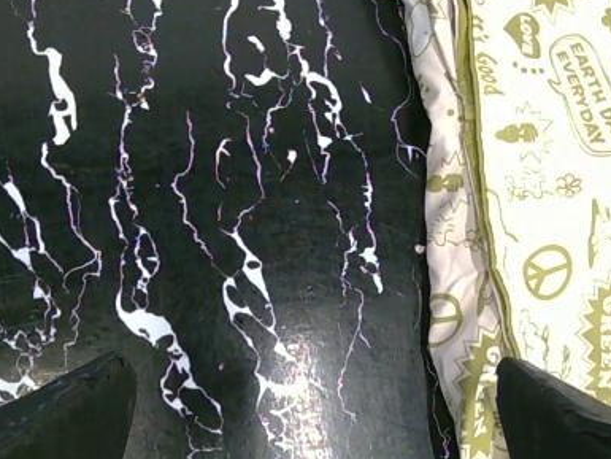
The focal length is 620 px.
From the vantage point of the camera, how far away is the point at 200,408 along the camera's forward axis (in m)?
0.32

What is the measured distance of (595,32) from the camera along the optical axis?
369 millimetres

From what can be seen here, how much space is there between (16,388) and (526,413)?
261mm

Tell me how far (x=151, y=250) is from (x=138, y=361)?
58 mm

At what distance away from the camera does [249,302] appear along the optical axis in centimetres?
33.3

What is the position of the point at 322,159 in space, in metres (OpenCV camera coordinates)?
(0.010, -0.039, 0.358)

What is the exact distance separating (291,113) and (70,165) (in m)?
0.12

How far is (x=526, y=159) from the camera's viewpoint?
0.34m

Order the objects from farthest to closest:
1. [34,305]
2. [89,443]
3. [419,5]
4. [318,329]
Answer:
1. [419,5]
2. [318,329]
3. [34,305]
4. [89,443]

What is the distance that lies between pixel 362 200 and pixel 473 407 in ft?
0.42

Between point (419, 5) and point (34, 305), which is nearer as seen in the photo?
point (34, 305)

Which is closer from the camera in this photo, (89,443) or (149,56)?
(89,443)

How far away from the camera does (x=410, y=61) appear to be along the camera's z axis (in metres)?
0.38

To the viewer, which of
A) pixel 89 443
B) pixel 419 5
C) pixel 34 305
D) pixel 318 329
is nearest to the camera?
pixel 89 443

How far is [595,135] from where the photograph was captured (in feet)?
1.14

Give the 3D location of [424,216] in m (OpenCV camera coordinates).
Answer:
(0.070, -0.007, 0.363)

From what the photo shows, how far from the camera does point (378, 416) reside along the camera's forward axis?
0.33 meters

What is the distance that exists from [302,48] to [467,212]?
5.27 inches

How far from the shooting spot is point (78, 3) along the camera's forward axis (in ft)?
1.14

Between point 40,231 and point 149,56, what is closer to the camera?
point 40,231

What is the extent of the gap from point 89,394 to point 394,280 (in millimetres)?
253

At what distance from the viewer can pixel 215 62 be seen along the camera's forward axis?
0.36 metres

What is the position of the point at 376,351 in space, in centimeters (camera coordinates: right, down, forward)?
(4.0, 6.9, 34.1)
